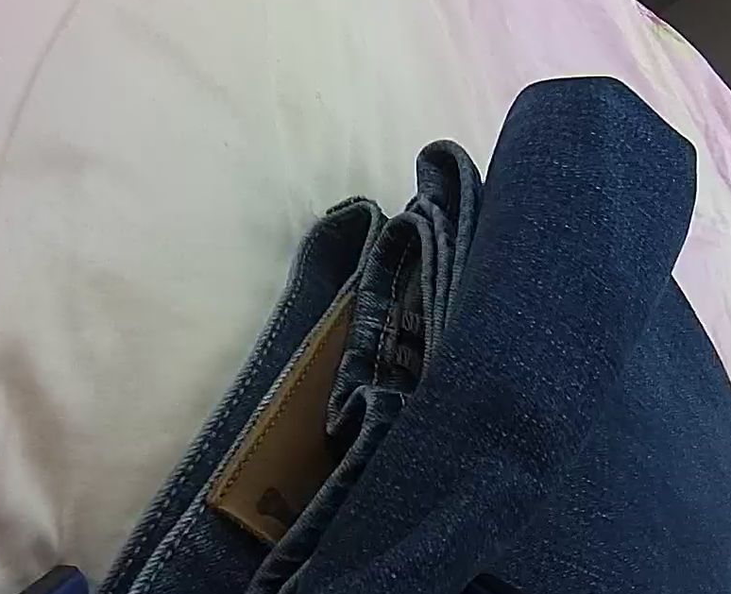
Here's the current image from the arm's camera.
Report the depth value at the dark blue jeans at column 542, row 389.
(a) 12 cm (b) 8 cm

(a)

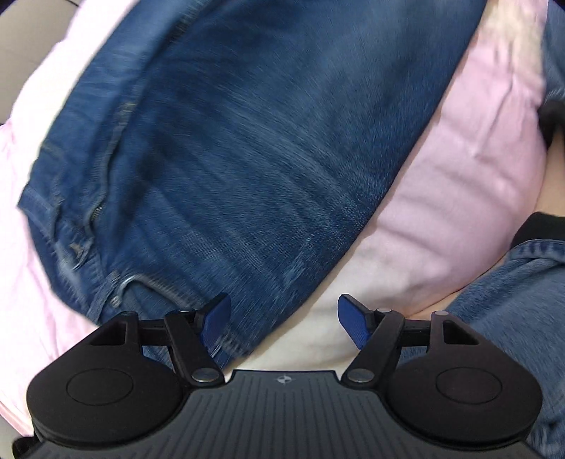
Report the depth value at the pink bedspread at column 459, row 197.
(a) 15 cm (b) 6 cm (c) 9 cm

(a)

